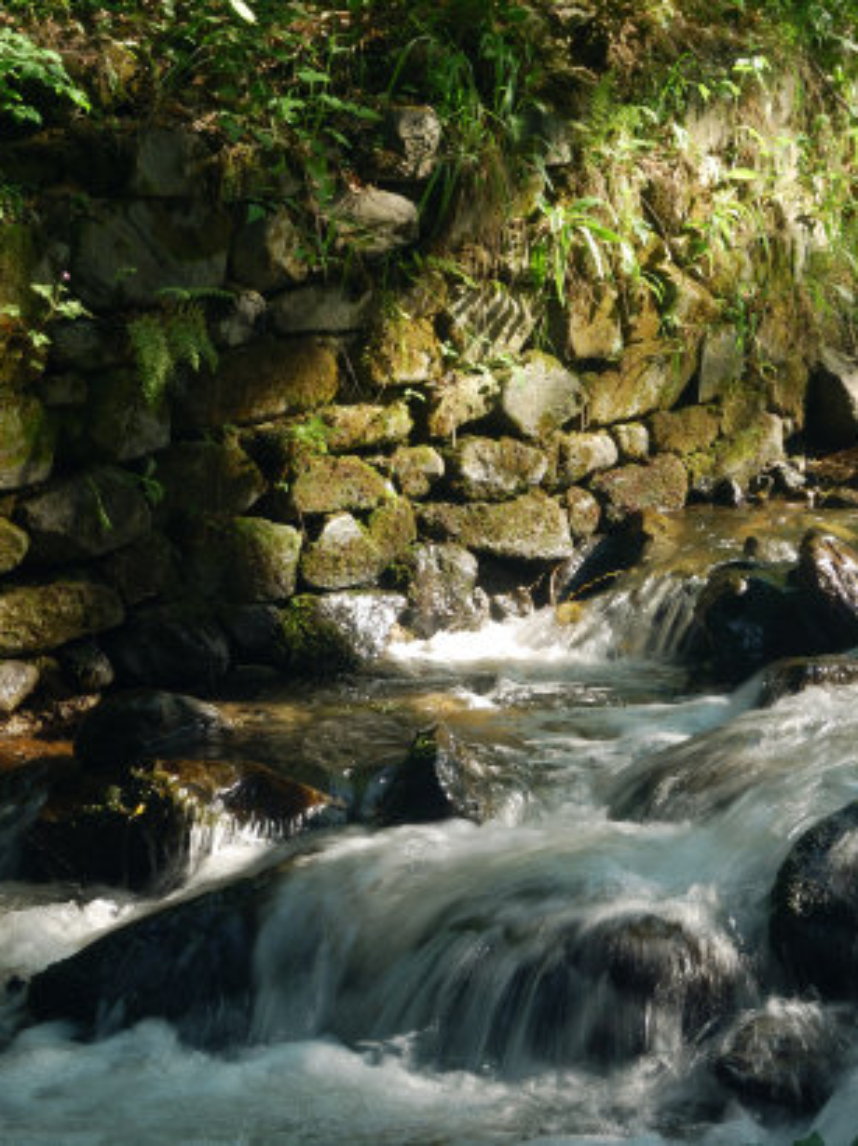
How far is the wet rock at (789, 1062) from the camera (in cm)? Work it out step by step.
Edge pixels: (711, 1061), (848, 1061)
True span: about 30.6 cm
Apparent span = 848 - 711 = 137 px
Focal length: about 1480 px
Depth = focal length * true span / apparent span = 1480 * 30.6 / 137 = 330.6 cm
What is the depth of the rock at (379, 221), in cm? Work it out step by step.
Edge pixels: (329, 221), (419, 221)
True span: about 35.4 cm
Apparent span = 419 - 329 = 90 px
Depth = focal length * true span / apparent span = 1480 * 35.4 / 90 = 582.1 cm
